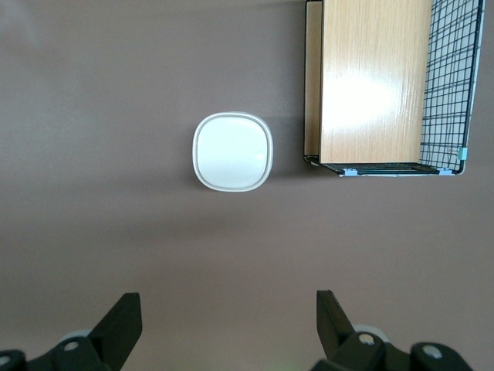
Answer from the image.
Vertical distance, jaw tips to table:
48.7 cm
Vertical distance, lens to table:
63.0 cm
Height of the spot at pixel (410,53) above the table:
16.5 cm
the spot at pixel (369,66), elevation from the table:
16.5 cm
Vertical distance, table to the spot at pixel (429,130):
18.3 cm
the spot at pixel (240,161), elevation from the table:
13.9 cm
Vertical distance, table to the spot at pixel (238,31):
0.0 cm
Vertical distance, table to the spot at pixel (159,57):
0.0 cm
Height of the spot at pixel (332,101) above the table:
16.4 cm
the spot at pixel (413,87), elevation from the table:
16.5 cm
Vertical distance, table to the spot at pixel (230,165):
13.9 cm
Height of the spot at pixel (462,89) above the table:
24.4 cm
